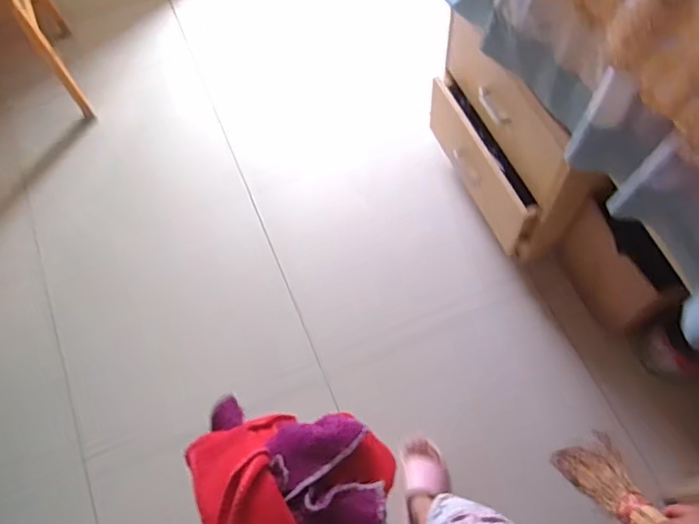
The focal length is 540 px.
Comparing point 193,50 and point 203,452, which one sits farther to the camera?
point 193,50

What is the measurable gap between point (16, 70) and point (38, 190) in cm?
34.2

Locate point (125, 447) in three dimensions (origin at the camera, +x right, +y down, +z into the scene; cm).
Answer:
(-57.0, 47.6, 136.2)

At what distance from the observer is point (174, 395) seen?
151.0 centimetres

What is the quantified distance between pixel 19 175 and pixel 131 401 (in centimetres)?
79.4

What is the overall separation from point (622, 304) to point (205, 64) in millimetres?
1523

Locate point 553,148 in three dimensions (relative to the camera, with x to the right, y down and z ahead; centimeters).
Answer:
(41.5, -22.7, 109.2)

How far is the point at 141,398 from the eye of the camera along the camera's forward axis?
145.1 centimetres

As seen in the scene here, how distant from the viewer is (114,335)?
1.52 meters

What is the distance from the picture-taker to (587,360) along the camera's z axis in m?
1.34

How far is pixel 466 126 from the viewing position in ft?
4.44

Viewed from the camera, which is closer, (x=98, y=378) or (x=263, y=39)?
(x=98, y=378)

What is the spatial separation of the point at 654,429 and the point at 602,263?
415mm

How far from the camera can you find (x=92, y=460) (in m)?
1.29

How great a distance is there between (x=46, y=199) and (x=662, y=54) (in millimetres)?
1593

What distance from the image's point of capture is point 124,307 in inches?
62.58

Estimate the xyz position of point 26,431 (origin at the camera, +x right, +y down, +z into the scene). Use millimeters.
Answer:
(-783, 415, 1313)

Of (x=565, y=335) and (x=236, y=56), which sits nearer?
(x=565, y=335)

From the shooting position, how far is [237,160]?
168.4 centimetres

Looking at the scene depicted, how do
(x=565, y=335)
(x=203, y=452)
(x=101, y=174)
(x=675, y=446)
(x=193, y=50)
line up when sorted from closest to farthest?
(x=203, y=452)
(x=675, y=446)
(x=565, y=335)
(x=101, y=174)
(x=193, y=50)

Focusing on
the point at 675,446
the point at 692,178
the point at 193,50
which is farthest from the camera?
the point at 193,50

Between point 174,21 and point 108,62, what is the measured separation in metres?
0.29

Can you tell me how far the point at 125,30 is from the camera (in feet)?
6.57
